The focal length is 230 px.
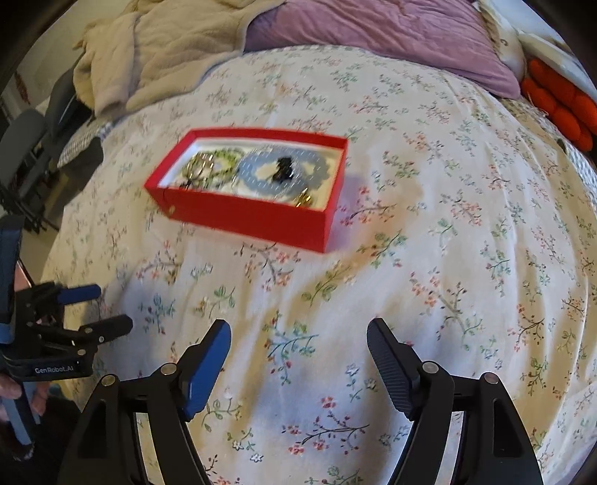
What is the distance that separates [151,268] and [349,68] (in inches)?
17.16

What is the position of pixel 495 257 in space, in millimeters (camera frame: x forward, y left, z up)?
(172, -200, 5)

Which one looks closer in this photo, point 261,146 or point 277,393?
point 277,393

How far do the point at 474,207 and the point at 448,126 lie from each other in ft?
0.53

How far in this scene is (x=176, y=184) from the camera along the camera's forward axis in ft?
0.65

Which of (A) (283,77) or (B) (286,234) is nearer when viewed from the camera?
(B) (286,234)

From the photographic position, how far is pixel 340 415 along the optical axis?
13.8cm

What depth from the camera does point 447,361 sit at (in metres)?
0.14

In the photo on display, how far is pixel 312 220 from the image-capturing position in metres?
0.16

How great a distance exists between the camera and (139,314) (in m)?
0.18

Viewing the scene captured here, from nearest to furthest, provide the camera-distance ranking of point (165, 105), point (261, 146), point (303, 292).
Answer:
point (303, 292), point (261, 146), point (165, 105)

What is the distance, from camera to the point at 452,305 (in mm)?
161

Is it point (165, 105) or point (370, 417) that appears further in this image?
point (165, 105)

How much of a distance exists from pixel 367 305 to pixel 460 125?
33.4cm

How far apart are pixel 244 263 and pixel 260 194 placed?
0.197 feet

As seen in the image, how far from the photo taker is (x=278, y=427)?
0.14 m

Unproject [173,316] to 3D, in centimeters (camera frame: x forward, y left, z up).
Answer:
(18.1, 11.3, -4.9)

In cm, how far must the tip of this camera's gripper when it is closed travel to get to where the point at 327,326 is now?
4.6

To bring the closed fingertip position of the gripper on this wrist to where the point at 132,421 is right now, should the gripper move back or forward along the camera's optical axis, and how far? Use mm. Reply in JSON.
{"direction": "back", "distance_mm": 77}

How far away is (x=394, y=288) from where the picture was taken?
0.570ft

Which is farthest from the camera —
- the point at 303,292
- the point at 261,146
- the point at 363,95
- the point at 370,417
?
the point at 363,95

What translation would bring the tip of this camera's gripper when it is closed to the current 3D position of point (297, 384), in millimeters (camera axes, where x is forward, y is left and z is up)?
(22, 2, -53)

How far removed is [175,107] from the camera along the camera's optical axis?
0.34 meters

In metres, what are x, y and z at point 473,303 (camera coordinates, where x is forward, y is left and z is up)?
(0.159, -0.153, -0.036)

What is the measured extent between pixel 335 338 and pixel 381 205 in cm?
13.4

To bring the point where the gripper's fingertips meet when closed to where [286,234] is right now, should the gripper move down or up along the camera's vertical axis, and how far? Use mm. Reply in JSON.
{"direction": "up", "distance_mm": 59}

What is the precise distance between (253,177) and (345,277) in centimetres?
11.6
